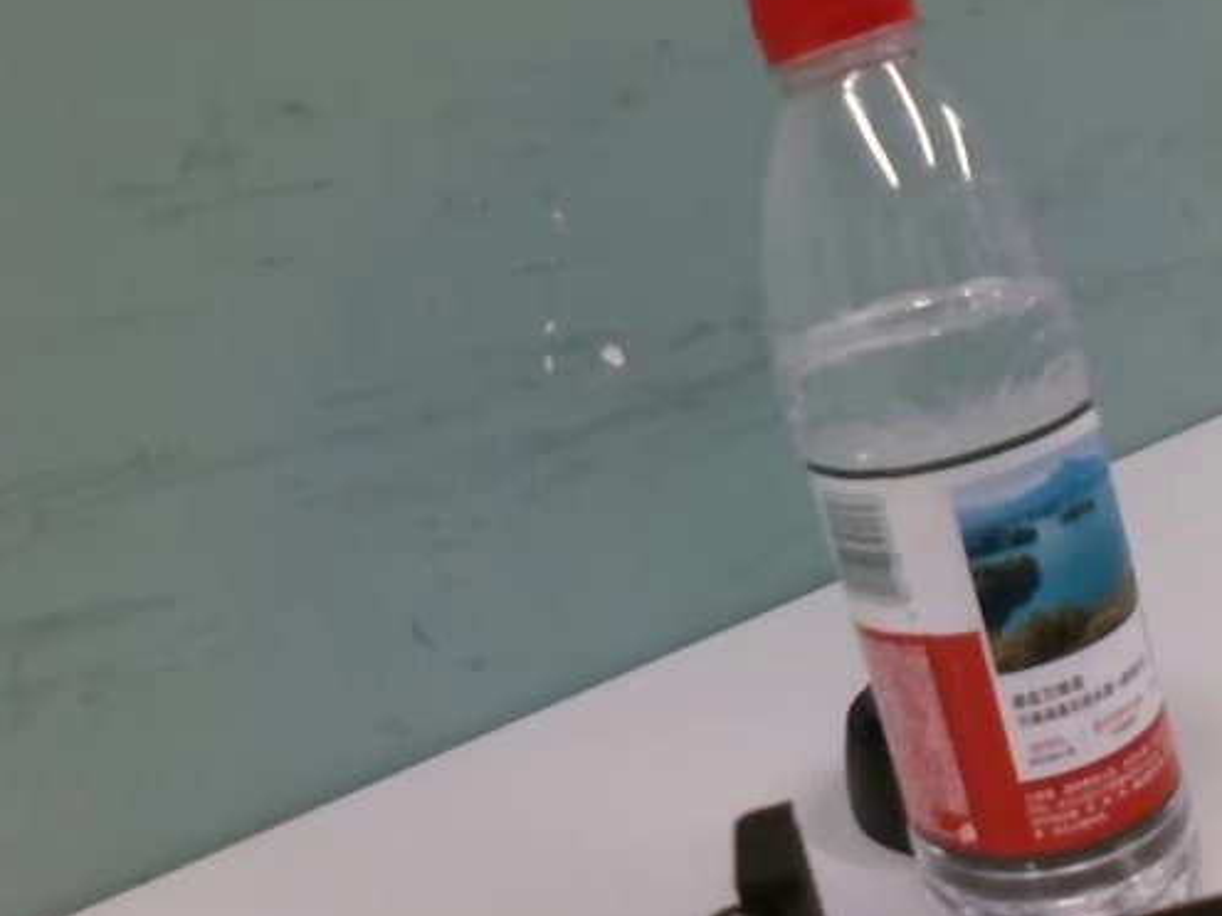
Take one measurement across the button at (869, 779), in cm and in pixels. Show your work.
Actual size ≈ 4.1 cm
Opposite edges: (851, 704), (887, 848)
Size in pixels = √((887 − 851)² + (848 − 704)²) = 148 px
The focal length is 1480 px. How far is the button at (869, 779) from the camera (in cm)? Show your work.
Distance = focal length × actual size / size in pixels = 1480 × 4.1 / 148 = 41.0 cm
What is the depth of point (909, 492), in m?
0.295
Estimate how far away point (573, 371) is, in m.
0.575
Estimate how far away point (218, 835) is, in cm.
53.7
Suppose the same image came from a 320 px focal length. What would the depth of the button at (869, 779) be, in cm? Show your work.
Distance = focal length × actual size / size in pixels = 320 × 4.1 / 148 = 8.9 cm
